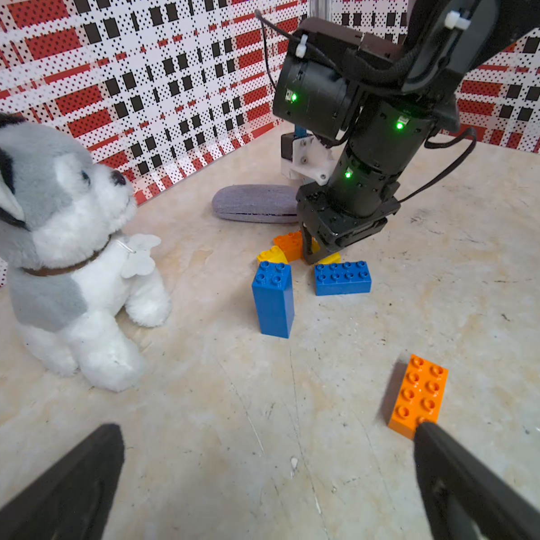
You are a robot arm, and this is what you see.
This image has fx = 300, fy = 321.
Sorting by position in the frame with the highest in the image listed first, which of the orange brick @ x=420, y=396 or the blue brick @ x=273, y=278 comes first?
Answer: The blue brick
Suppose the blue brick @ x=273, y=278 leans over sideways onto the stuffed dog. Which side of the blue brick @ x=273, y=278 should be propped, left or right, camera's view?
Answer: Left
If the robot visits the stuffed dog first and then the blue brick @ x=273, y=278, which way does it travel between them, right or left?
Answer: Right
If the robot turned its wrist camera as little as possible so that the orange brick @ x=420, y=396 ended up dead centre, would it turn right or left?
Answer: Right
